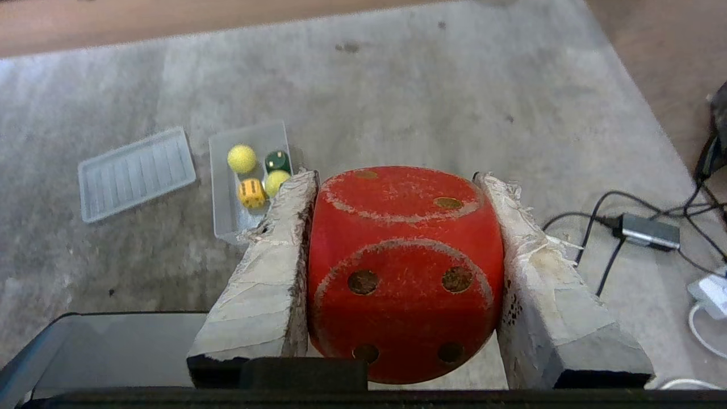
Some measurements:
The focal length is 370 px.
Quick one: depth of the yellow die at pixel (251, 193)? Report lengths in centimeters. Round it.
around 80 centimeters
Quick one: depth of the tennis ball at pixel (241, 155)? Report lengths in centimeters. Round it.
around 84 centimeters
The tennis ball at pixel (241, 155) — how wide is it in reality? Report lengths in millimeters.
around 67 millimeters
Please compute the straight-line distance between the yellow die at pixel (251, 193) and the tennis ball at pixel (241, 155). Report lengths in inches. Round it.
around 4 inches
